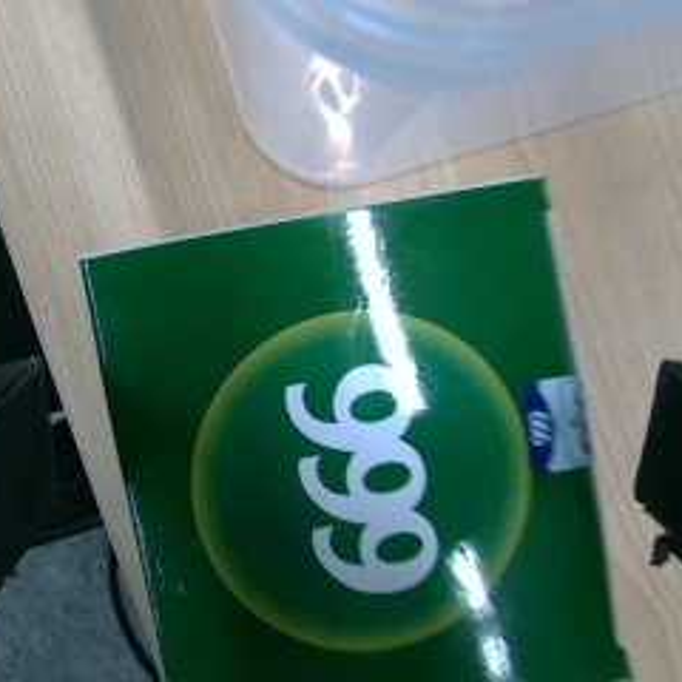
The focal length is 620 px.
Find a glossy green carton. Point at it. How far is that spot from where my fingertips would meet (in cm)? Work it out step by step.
Where the fingertips would meet: at (337, 376), depth ≈ 11.2 cm
Glossy green carton: at (345, 404), depth ≈ 9.7 cm
Forward = object depth - fingertip depth = 9.7 - 11.2 = -1.5 cm
Right of the fingertips ≈ 0.0 cm
Down from the fingertips ≈ 0.4 cm
Straight-line distance = √(forward² + right² + down²) = √((-1.5)² + 0.0² + 0.4²) = 1.6 cm
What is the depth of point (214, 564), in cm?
9.7
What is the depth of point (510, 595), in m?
0.099
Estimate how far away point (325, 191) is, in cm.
18.0
